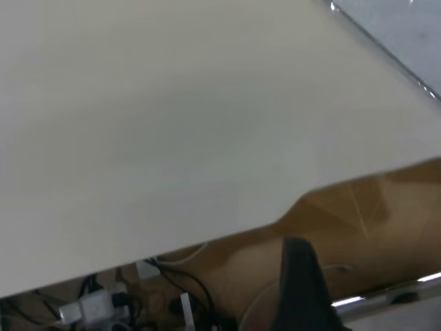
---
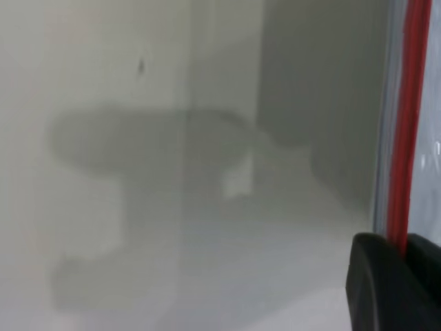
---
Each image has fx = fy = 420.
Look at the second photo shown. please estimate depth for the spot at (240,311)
8.3 in.

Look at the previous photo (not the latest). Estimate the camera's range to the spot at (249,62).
18.8 in.

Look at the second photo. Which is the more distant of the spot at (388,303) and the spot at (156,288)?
The spot at (156,288).

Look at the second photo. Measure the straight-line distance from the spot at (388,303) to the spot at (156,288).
5.2 in.

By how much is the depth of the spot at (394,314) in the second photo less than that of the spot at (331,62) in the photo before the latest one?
15.4 in.

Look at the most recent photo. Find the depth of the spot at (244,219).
8.2 in.

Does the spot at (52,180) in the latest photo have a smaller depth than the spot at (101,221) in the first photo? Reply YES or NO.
YES.

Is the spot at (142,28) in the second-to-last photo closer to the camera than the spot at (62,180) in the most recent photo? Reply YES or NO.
NO.

